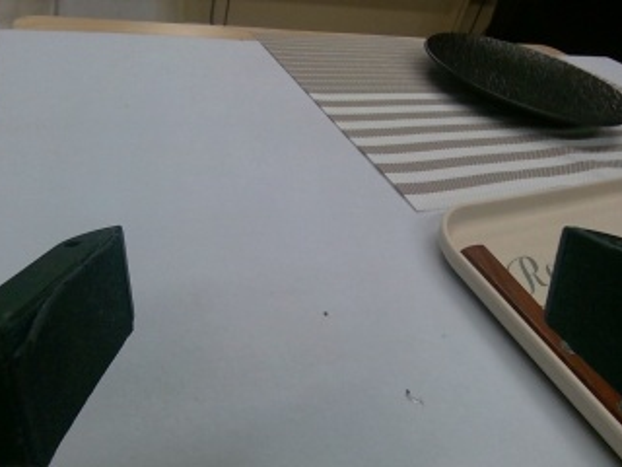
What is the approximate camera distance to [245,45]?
40.0 cm

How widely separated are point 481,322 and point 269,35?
1.192ft

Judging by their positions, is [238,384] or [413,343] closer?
[238,384]

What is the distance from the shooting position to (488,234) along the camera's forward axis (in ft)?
0.81

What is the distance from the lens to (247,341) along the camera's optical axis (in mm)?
165

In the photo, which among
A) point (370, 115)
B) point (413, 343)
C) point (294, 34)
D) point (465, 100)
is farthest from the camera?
point (294, 34)

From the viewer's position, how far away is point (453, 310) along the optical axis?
0.657 feet

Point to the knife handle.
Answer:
[552,341]

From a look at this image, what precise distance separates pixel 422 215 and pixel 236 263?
0.12 metres

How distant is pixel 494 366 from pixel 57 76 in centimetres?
31.9

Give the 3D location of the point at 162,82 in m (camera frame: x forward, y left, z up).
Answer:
(0.308, 0.111, 0.112)

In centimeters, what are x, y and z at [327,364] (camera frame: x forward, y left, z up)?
(16.5, -0.6, -5.1)

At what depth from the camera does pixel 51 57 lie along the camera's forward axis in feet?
0.99

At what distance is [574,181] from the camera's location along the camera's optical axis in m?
0.33

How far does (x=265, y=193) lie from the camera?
0.24 metres

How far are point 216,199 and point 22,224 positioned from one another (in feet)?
0.30

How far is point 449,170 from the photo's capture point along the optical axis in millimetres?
300

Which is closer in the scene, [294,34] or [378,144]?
[378,144]
